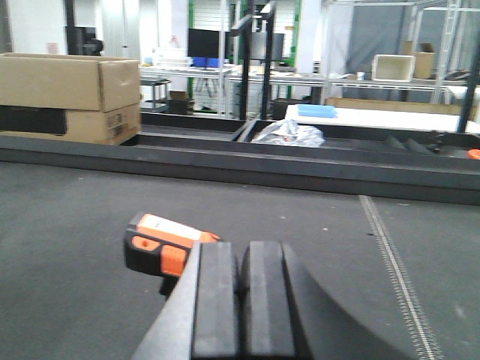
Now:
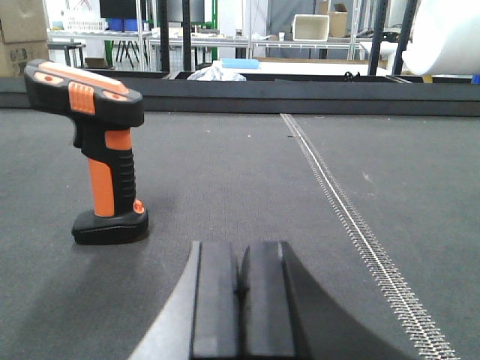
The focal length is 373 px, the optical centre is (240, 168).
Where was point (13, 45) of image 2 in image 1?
[111, 112]
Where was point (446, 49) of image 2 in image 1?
out of view
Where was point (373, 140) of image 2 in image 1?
[467, 249]
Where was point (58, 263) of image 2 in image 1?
out of view
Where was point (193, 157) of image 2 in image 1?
hidden
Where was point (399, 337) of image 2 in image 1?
out of view
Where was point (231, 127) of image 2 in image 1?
[306, 212]
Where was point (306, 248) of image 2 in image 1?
out of view
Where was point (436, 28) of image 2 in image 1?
out of view
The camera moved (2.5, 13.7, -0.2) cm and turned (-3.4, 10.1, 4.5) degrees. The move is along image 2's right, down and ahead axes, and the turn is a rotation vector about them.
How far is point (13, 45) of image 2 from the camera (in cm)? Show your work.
Match in image 1: (111, 112)
Lens distortion: small
With the camera's turn undone = (111, 112) rotated by (3.4, -10.1, -4.5) degrees = (24, 97)
Shift in y = 97 - 45 = 52 px
Pixels from centre = 97 - 168 = -71 px
Depth = (focal length × move down - pixels from centre × move ahead) / shift = (373 × 13.7 - (-71) × (-0.2)) / 52 = (5110.1 - 14.2) / 52 = 5095.9 / 52 = 98.0 cm
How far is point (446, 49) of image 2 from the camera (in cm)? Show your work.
Match in image 1: out of view, so can't triangulate
Depth by eye ≈ 136.9 cm
